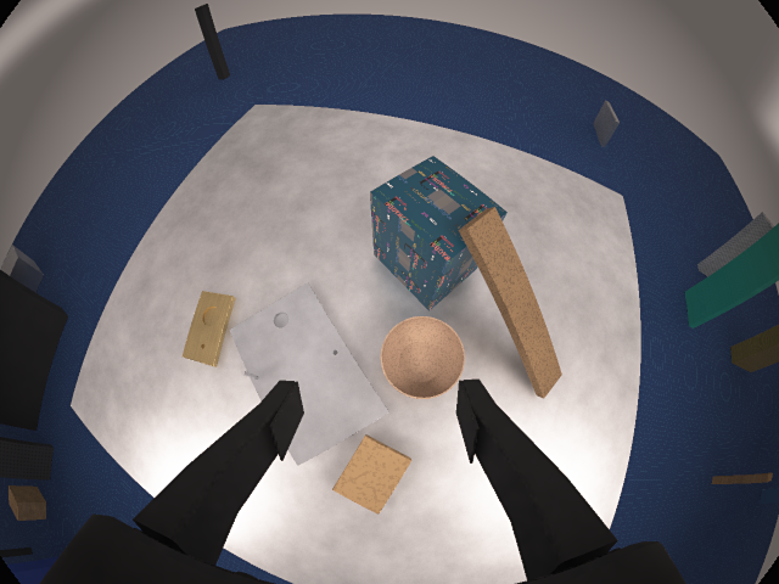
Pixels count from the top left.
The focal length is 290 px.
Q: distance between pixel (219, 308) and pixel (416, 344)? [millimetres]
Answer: Approx. 256 mm.
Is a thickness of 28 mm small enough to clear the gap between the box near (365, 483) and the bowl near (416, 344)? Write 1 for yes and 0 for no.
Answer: 1
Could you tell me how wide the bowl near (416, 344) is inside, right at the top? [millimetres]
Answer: Approx. 85 mm.
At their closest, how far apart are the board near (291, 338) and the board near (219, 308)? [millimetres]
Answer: Approx. 10 mm.
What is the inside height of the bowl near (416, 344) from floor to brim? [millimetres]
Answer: Approx. 31 mm.
